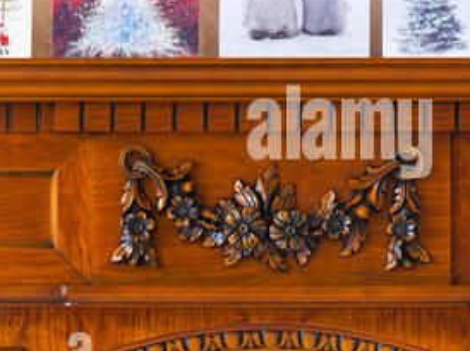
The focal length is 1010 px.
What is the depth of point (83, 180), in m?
0.931
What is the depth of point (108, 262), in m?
0.928
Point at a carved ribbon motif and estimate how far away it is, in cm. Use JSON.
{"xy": [266, 214], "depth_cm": 92.6}
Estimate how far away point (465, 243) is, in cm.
93.5
